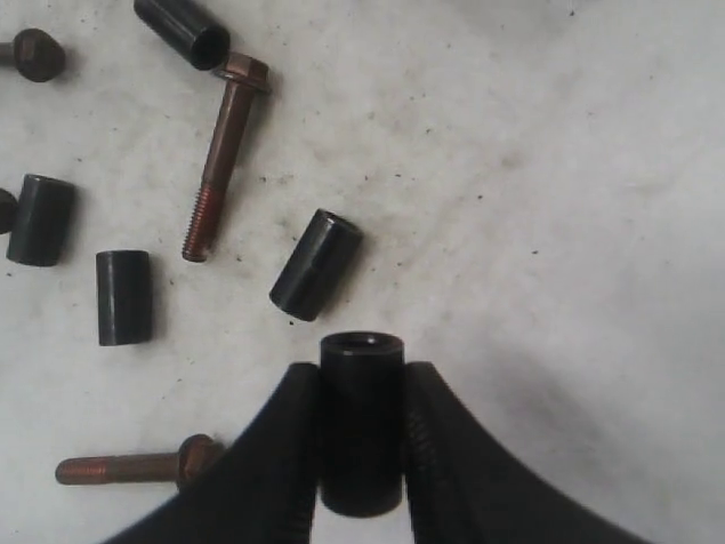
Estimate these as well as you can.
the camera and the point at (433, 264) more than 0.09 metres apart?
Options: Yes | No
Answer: Yes
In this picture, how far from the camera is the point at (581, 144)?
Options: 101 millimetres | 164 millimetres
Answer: 164 millimetres
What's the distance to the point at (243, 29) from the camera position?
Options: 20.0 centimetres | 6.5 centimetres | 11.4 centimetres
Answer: 20.0 centimetres
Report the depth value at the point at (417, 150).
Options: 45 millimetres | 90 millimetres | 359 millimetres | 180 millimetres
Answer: 180 millimetres
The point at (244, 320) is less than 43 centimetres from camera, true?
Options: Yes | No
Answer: Yes
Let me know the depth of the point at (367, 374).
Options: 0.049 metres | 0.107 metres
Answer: 0.107 metres
